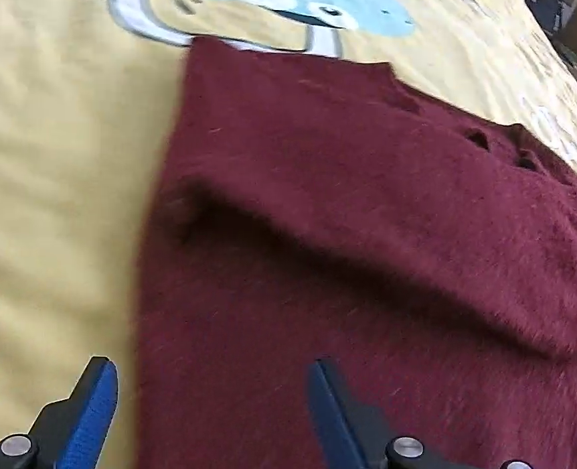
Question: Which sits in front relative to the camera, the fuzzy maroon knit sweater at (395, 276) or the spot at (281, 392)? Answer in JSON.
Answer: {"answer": "spot at (281, 392)"}

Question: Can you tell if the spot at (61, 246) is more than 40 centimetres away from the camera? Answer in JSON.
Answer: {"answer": false}

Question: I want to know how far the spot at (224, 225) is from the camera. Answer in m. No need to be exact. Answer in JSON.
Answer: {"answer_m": 0.20}

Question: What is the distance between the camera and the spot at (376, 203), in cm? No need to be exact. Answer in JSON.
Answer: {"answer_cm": 21}

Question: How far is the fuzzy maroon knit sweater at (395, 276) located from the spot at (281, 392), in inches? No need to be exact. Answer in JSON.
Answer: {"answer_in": 3}

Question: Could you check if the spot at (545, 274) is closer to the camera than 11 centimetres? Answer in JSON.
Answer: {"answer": false}

